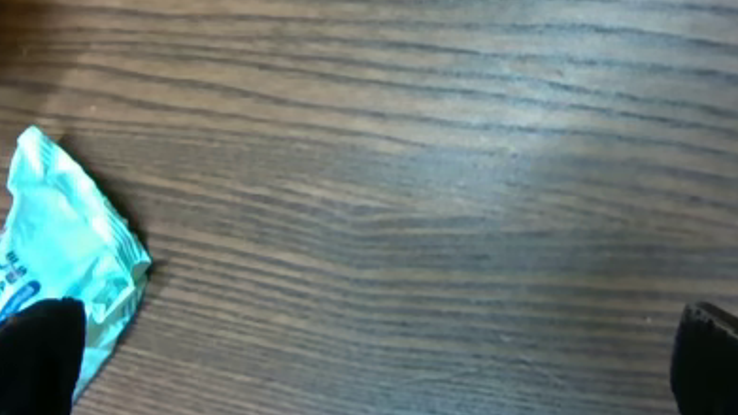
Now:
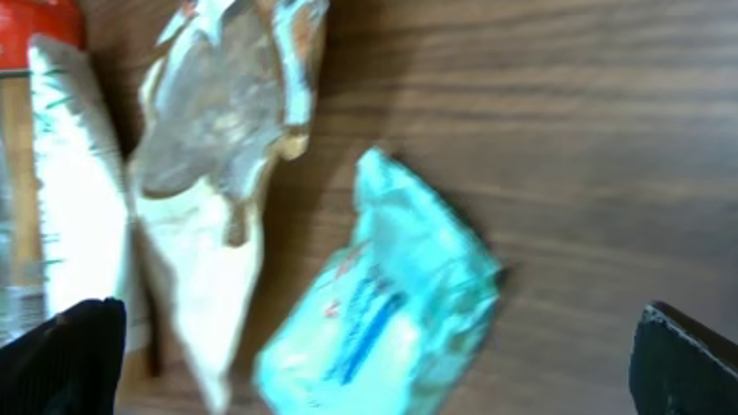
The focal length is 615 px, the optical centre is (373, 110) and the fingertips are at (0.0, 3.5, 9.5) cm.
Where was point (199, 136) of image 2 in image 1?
out of view
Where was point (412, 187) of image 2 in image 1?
[73, 172]
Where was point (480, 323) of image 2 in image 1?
[122, 314]
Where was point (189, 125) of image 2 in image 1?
out of view
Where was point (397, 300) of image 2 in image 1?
[31, 289]
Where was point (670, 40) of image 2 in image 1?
[331, 57]
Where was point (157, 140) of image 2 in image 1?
out of view
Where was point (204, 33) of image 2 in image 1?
out of view
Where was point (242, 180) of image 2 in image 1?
out of view
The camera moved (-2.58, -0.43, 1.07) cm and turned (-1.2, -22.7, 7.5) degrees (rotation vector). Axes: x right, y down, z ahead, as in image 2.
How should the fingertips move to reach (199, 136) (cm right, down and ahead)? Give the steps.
In image 1: out of view, so can't triangulate
Estimated depth ≈ 28.0 cm
Right of the camera = (x - centre x) · depth / focal length = (199 - 373) · 28.0 / 615 = -7.9 cm
Down from the camera = (y - centre y) · depth / focal length = (136 - 110) · 28.0 / 615 = 1.2 cm
Offset = (right, down, depth) - fingertips = (-7.9, 1.2, 28.0) - (0.0, 3.5, 9.5) = (-7.9, -2.3, 18.5) cm
Between the fingers? no
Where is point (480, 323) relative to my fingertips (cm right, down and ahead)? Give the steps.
In image 1: (122, 314)
Lens distortion: small
Corrected for the turn = (122, 314) rotated by (1.2, 22.7, -7.5) degrees = (404, 300)
Parallax in x = 404 - 480 = -76 px
Pixels from centre = 404 - 373 = 31 px
Depth = (focal length · move right - pixels from centre · move ahead) / parallax = (615 · (-2.58) - 31 · 1.07) / (-76) = (-1586.7 - 33.17) / (-76) = -1619.87 / (-76) = 21.3 cm
Right of the camera = (x - centre x) · depth / focal length = (480 - 373) · 21.3 / 615 = 3.7 cm
Down from the camera = (y - centre y) · depth / focal length = (323 - 110) · 21.3 / 615 = 7.4 cm
Offset = (right, down, depth) - fingertips = (3.7, 7.4, 21.3) - (0.0, 3.5, 9.5) = (3.7, 3.9, 11.8) cm
Between the fingers? no
